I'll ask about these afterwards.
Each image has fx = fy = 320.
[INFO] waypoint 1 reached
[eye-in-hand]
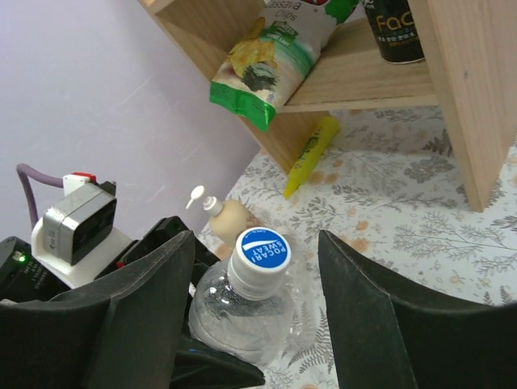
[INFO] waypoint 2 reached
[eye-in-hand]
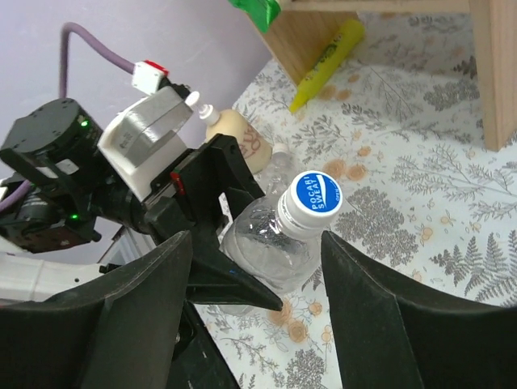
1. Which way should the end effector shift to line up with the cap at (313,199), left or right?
right
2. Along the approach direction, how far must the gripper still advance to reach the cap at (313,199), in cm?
2.8 cm
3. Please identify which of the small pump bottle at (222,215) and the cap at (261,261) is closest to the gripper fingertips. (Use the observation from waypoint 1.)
the cap
